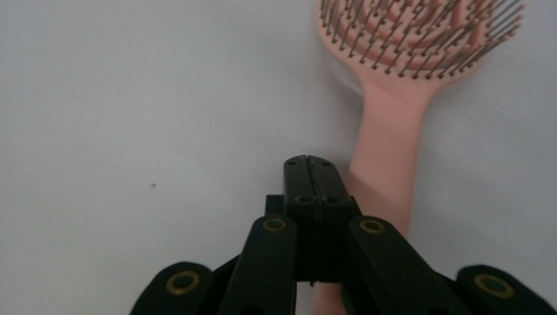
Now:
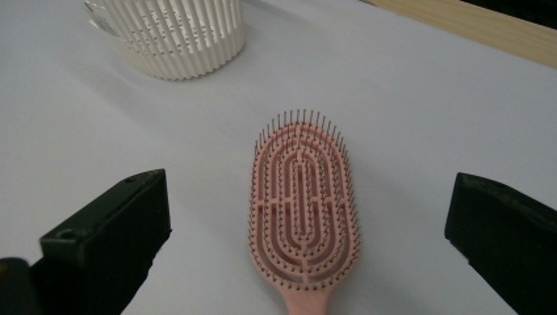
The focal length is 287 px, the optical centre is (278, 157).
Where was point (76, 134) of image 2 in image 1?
out of view
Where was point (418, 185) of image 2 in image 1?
out of view
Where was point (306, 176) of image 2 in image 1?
out of view
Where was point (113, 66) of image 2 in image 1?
out of view
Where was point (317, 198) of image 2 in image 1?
out of view
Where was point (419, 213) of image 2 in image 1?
out of view
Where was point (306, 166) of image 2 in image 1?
out of view
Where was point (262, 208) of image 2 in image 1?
out of view
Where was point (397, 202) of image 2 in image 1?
out of view
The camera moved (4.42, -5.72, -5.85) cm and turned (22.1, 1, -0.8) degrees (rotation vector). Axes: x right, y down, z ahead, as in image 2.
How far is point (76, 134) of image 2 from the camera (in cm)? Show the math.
Match in image 1: out of view, so can't triangulate
Depth by eye ≈ 24.8 cm
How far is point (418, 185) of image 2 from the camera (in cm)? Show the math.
Match in image 1: out of view, so can't triangulate
Depth by eye ≈ 20.7 cm
